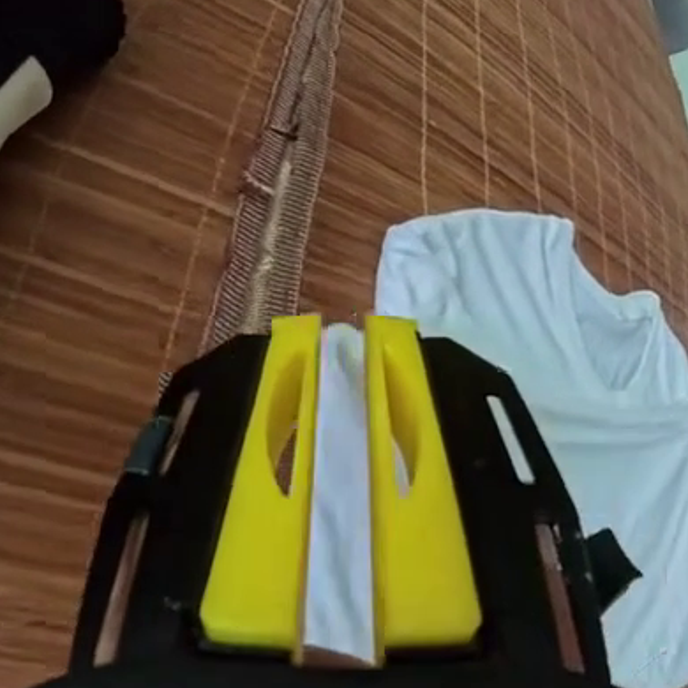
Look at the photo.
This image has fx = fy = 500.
* **camera range to the spot at (447, 59):** 16 inches.
* **the spot at (138, 593)/the spot at (304, 263) farther from lens:** The spot at (304, 263).
* **sensor-to-spot at (48, 246) distance:** 8 inches.
* **viewer distance to the spot at (94, 466):** 8 inches.
